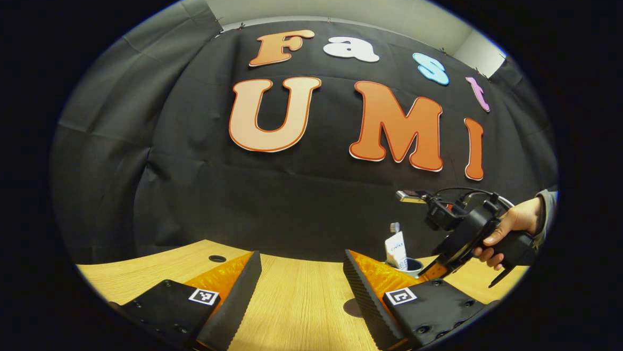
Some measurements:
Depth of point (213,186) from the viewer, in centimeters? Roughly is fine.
54 cm
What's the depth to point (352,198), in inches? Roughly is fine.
21 in
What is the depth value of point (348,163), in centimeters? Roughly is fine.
52 cm
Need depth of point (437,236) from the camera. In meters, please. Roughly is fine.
0.51 m
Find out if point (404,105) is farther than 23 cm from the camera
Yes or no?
Yes
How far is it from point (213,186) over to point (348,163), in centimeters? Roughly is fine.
48 cm
